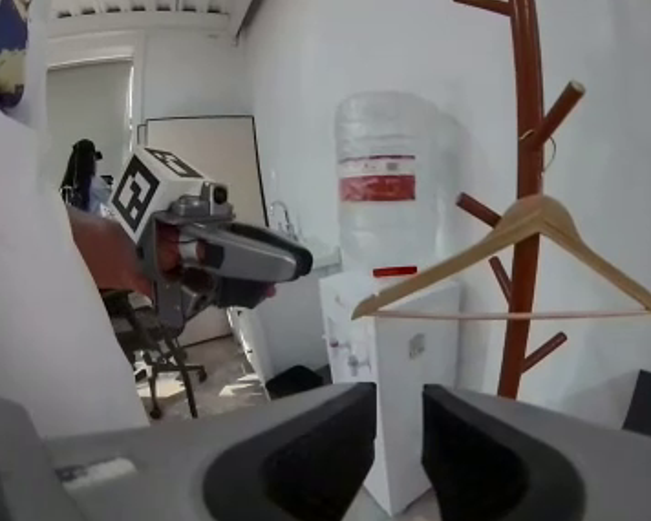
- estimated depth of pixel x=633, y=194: 26.7 cm
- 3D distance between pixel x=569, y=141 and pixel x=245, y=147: 245.6 cm
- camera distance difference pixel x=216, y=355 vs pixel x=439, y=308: 138.6 cm
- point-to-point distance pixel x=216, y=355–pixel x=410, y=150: 201.0 cm
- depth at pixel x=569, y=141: 35.0 cm
